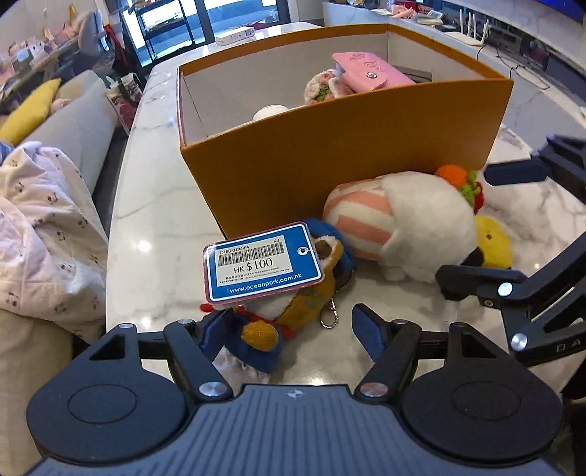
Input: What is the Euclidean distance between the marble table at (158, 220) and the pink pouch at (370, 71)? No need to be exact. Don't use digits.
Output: twenty-seven centimetres
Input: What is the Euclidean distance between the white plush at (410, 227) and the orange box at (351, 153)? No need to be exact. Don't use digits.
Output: six centimetres
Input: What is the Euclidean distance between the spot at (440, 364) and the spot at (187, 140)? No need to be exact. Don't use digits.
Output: twenty-three centimetres
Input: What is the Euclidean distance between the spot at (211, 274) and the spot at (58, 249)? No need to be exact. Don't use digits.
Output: sixty-seven centimetres
